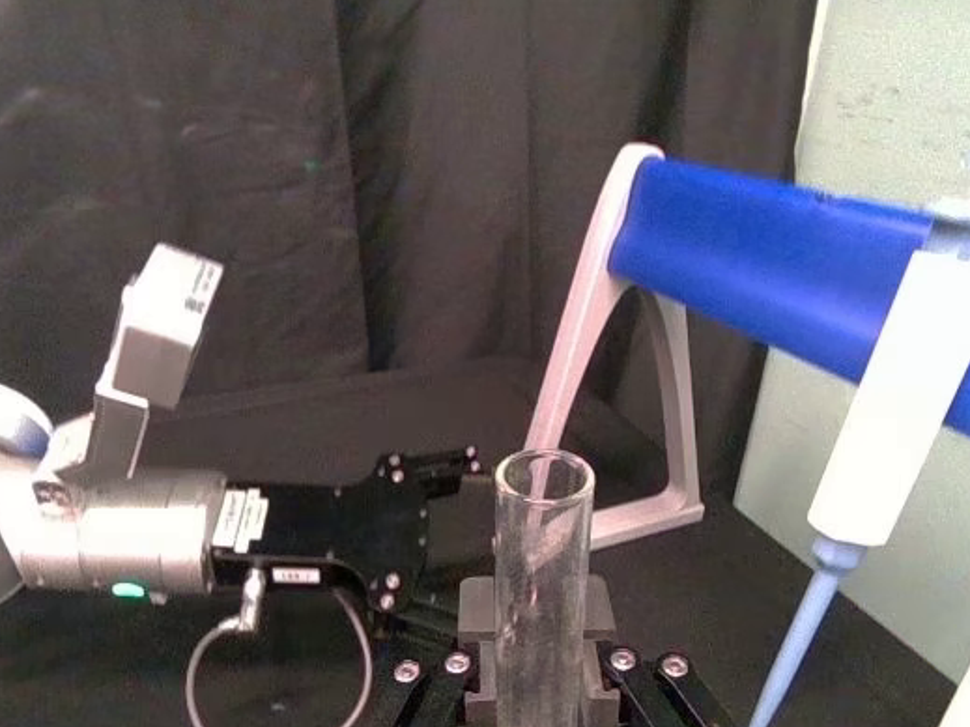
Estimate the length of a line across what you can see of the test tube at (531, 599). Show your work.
Physical size: about 1.6 cm
Endpoints: (496, 598), (584, 601)
Size in the image = sqrt((584 - 496)^2 + (601 - 598)^2) = 88 px
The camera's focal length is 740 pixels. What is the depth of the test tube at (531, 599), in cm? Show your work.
Distance from the camera = focal length * physical size / size in the image = 740 * 1.6 / 88 = 13.5 cm
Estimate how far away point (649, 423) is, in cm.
94.5
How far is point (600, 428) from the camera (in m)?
0.693
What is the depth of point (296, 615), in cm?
45.4
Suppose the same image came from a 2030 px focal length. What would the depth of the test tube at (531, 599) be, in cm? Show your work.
Distance from the camera = focal length * physical size / size in the image = 2030 * 1.6 / 88 = 36.9 cm
